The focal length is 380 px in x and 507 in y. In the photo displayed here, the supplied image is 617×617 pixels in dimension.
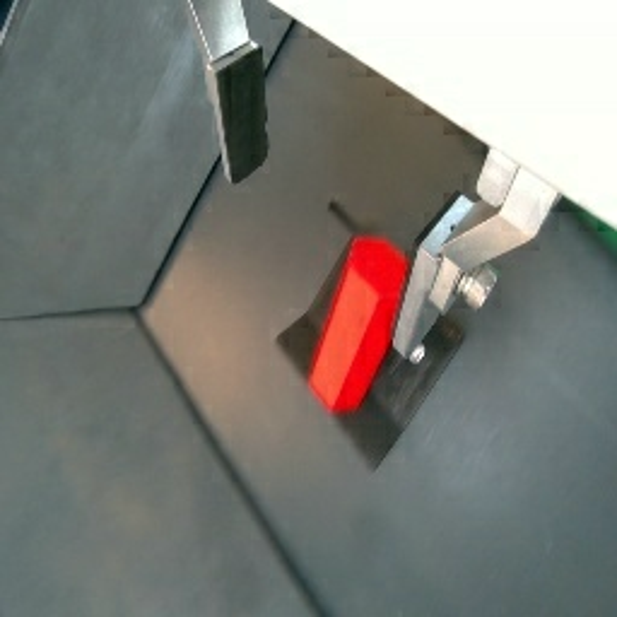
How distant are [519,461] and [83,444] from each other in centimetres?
39.8

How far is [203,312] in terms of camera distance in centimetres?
42.0

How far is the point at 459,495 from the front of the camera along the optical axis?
11.98 inches

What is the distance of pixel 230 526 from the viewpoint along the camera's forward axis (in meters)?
0.36

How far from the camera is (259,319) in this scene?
39.1cm

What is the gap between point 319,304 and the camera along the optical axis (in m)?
0.36

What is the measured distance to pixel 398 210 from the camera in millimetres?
341

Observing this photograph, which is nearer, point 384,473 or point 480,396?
point 480,396

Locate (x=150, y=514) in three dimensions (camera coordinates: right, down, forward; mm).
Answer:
(-143, 147, 354)

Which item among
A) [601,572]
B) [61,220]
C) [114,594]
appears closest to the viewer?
[601,572]

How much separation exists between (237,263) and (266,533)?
208 mm

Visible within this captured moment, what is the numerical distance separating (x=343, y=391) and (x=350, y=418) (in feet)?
0.09

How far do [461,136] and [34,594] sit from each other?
0.47 meters

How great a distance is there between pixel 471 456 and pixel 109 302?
40.4 cm

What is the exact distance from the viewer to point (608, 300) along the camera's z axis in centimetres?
27.4

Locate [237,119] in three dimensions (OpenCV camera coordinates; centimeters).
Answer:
(-2.5, -5.5, 14.6)

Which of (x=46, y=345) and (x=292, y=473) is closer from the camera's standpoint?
(x=292, y=473)

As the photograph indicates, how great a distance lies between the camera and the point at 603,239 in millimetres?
277

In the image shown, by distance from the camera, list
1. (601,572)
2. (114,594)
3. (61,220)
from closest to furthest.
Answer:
(601,572)
(114,594)
(61,220)

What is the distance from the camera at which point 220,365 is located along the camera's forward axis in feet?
1.33

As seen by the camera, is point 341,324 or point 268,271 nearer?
point 341,324

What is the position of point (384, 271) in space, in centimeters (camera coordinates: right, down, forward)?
(5.6, -1.9, 25.6)

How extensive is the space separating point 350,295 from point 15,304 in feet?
1.31
